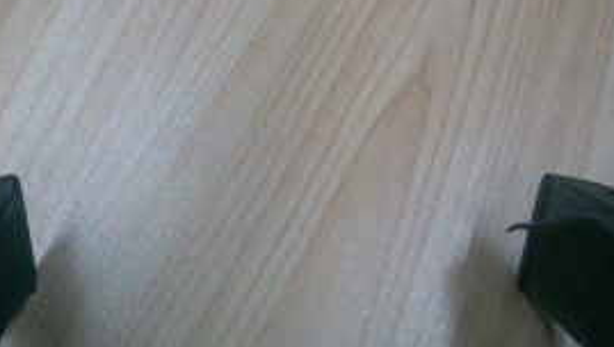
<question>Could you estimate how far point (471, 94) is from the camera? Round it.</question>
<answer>0.12 meters</answer>
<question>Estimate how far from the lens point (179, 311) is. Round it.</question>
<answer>0.09 meters</answer>
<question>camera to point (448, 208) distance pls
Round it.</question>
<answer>0.11 meters</answer>
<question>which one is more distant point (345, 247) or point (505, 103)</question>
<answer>point (505, 103)</answer>
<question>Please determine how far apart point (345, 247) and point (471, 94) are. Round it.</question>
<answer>0.05 meters</answer>
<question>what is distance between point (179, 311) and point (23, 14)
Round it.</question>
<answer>0.08 meters</answer>
